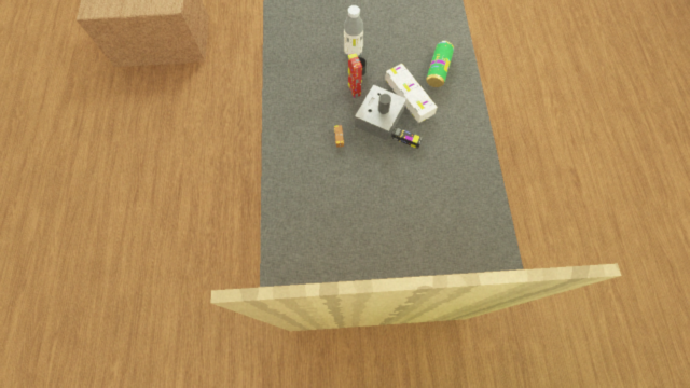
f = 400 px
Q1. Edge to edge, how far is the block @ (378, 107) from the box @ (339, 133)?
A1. 38 millimetres

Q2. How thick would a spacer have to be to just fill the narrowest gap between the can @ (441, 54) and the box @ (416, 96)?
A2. 35 millimetres

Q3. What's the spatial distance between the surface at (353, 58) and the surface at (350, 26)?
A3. 113 millimetres

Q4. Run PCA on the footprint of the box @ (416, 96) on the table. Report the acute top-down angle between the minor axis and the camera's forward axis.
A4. 59°

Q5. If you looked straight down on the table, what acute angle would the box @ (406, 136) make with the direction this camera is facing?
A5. 64°

